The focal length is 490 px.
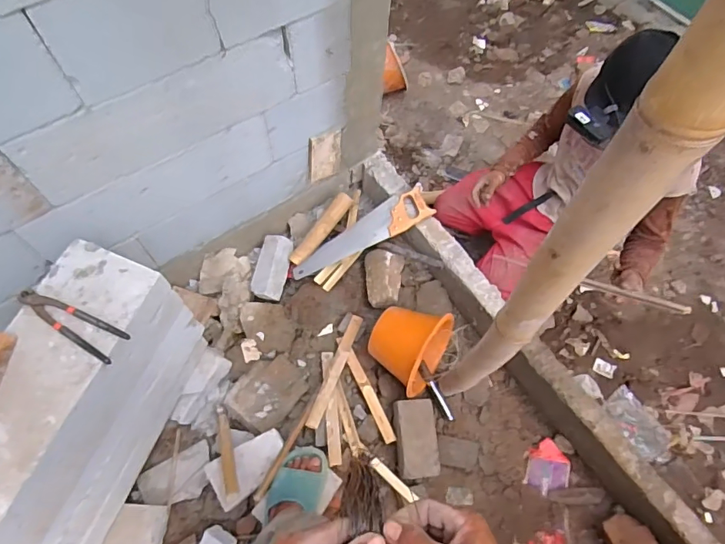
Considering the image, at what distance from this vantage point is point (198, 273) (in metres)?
1.513

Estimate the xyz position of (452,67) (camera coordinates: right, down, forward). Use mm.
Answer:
(416, -941, 2238)

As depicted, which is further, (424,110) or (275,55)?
(424,110)

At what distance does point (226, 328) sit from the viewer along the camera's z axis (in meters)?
1.487

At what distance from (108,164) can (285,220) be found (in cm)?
62.2

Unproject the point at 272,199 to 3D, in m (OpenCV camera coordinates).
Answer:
(-0.269, -0.214, 1.445)

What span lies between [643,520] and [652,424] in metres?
0.397

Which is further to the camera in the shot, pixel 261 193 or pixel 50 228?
pixel 261 193

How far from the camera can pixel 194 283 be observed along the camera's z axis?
1524 millimetres

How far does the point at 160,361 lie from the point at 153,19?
2.265 ft

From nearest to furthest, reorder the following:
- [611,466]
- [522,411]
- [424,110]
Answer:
[611,466] < [522,411] < [424,110]

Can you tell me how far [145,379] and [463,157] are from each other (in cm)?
144.4

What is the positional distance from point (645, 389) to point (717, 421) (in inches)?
9.56

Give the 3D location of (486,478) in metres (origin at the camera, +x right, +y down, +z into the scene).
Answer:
(0.344, 0.570, 1.346)

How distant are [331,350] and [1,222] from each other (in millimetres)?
859

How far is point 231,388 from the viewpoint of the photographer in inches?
53.32

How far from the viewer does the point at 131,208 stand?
45.75 inches

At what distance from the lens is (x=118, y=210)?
114.0 centimetres

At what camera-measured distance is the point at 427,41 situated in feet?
7.559

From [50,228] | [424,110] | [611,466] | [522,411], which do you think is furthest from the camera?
[424,110]

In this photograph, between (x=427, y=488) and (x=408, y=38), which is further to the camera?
(x=408, y=38)

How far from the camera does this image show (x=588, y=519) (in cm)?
131.1

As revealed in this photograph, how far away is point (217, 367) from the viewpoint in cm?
133.5
